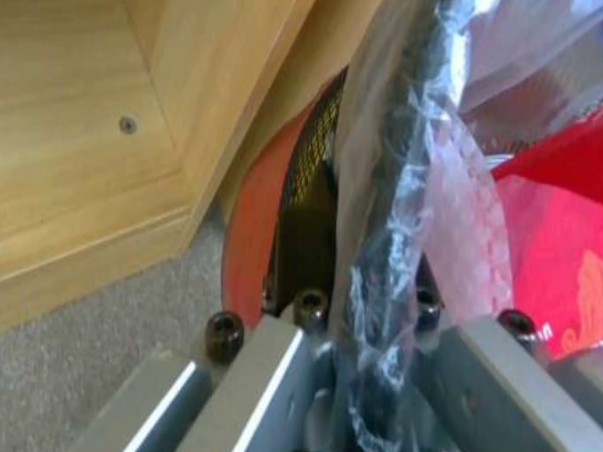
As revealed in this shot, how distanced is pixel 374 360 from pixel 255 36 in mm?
210

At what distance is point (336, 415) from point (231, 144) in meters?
0.251

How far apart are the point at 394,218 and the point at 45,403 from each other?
0.360 m

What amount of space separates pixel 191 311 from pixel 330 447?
35.9cm

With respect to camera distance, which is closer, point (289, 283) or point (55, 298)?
point (289, 283)

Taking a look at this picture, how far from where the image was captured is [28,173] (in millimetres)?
312

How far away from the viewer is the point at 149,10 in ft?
1.188

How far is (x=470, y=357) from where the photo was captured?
0.080 m

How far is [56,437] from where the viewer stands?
347mm

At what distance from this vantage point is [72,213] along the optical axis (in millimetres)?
318

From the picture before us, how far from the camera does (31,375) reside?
351 millimetres

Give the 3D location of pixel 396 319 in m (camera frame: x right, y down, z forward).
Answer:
(0.019, 0.014, 0.090)

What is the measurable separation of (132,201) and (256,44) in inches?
5.88

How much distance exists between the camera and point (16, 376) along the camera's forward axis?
34.5cm

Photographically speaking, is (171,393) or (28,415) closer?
(171,393)

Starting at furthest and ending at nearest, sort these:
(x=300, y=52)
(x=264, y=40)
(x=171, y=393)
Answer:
(x=300, y=52) → (x=264, y=40) → (x=171, y=393)

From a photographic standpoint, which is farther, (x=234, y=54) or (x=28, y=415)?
(x=28, y=415)

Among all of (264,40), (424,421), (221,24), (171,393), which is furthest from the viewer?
(221,24)

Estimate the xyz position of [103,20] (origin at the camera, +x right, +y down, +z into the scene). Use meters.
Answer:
(-0.179, -0.139, 0.382)

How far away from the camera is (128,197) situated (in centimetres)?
34.2

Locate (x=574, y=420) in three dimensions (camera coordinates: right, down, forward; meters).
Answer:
(0.040, 0.022, 0.066)

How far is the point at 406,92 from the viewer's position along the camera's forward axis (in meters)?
0.091

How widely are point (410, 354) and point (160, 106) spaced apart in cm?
34.0
